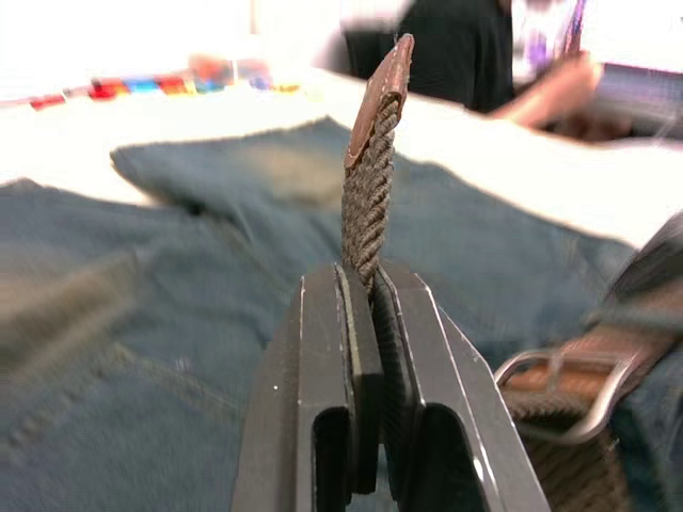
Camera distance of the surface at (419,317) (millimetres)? About 70 mm from the camera.
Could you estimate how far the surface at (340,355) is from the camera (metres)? About 0.064 m from the camera.
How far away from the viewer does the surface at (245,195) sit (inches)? It's roughly 14.0 in from the lens.
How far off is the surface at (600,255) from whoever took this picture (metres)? Approximately 0.335 m.
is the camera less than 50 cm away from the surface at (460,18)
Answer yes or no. No
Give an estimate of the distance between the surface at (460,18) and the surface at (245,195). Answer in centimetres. Approximately 74.5 cm.
